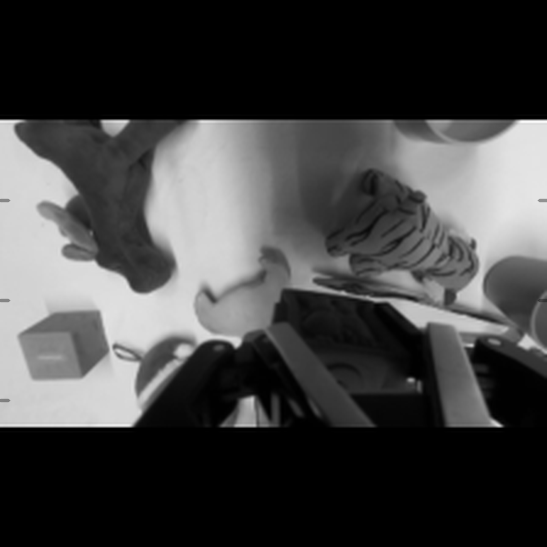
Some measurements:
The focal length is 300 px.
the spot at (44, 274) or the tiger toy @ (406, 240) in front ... the tiger toy @ (406, 240)
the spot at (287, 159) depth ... 29.0 centimeters
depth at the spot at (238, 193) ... 30.1 centimeters
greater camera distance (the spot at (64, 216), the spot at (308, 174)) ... the spot at (308, 174)
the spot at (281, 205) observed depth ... 30.3 centimeters
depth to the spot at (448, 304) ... 28.0 centimeters
